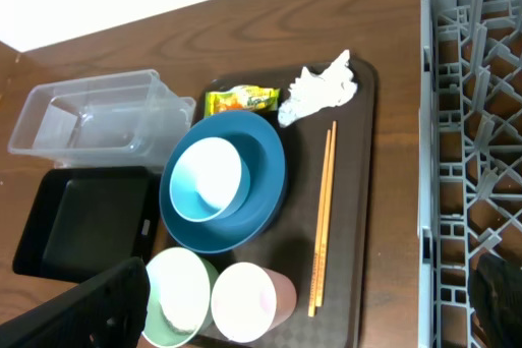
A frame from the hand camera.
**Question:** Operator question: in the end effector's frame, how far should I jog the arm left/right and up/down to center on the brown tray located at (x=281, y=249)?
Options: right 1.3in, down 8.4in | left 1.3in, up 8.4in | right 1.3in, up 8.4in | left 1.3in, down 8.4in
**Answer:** left 1.3in, down 8.4in

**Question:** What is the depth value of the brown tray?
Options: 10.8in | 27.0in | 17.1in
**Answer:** 17.1in

